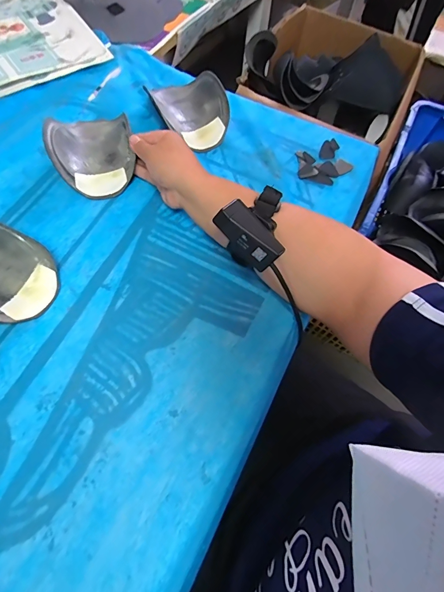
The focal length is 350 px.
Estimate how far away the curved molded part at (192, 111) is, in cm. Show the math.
Opposite edges: (172, 86), (209, 151)
True span ≈ 10.7 cm
Apparent span = √((209 − 172)² + (151 − 86)²) = 75 px
Distance from the camera = focal length × true span / apparent span = 350 × 10.7 / 75 = 49.9 cm
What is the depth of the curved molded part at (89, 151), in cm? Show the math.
Opposite edges: (48, 155), (136, 156)
True span ≈ 11.6 cm
Apparent span = √((136 − 48)² + (156 − 155)²) = 88 px
Distance from the camera = focal length × true span / apparent span = 350 × 11.6 / 88 = 46.1 cm
